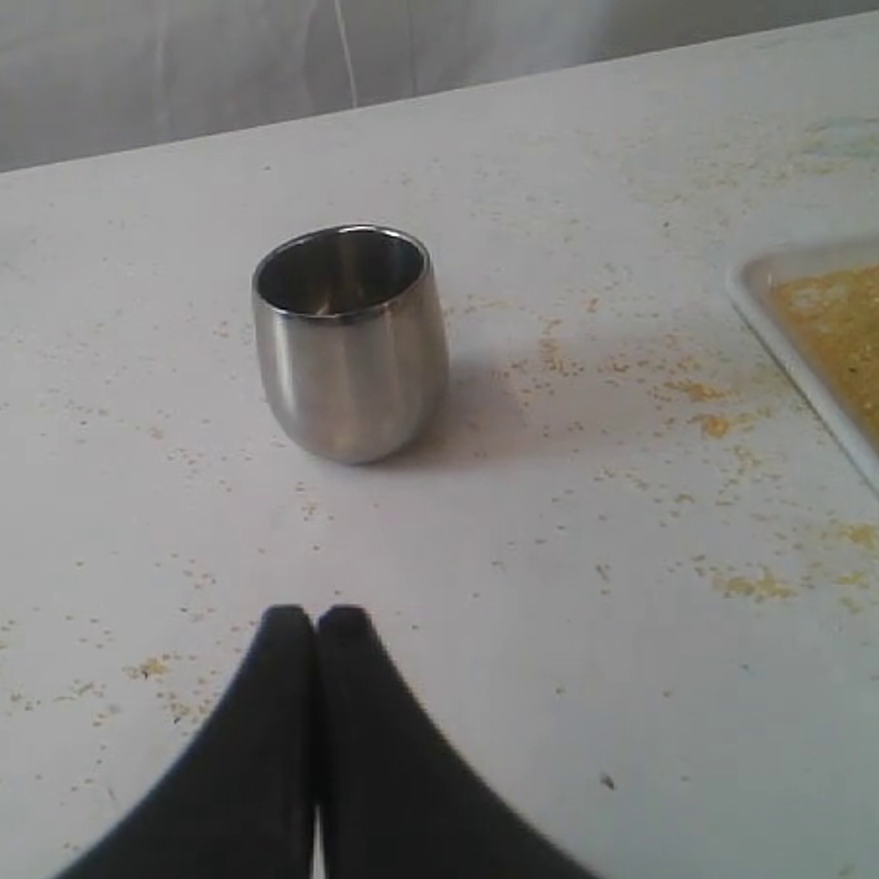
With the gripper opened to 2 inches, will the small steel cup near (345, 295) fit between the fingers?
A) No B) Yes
A) No
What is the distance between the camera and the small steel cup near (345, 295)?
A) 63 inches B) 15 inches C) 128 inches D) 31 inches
B) 15 inches
